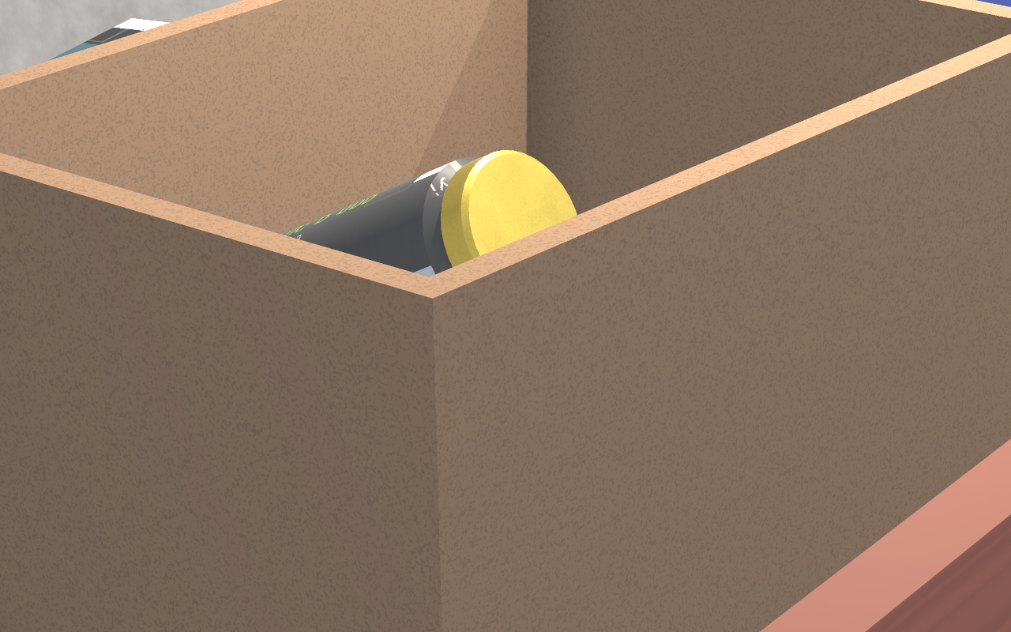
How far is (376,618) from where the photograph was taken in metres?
1.148

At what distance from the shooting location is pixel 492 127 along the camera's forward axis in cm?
154.3

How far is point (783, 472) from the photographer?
1268 millimetres

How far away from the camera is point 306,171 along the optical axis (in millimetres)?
1452

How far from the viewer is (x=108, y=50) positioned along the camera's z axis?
4.433 ft

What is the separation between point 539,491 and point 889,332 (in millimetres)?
213

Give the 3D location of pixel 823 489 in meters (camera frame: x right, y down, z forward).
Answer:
(0.123, 0.067, 1.292)

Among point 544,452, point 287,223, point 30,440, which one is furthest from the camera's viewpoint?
point 287,223

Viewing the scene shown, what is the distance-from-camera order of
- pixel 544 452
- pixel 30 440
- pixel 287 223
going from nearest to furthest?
pixel 544 452, pixel 30 440, pixel 287 223

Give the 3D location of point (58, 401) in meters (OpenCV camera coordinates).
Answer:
(-0.165, 0.032, 1.229)

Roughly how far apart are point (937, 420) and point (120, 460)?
34.2 cm

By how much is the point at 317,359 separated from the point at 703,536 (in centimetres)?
18.6

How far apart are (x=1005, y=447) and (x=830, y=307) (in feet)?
1.418

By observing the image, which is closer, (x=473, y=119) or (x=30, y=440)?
(x=30, y=440)

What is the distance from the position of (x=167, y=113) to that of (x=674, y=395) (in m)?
0.291

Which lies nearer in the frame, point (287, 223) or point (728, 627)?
point (728, 627)

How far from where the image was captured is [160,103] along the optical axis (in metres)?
1.374

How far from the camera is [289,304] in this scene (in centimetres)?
113.0

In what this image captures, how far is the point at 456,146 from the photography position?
1527 mm

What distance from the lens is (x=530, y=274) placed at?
3.675 ft

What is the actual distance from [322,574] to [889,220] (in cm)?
27.7

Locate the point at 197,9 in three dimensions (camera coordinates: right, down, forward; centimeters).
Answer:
(-44.9, -44.6, 486.3)

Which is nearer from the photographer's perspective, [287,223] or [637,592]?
[637,592]
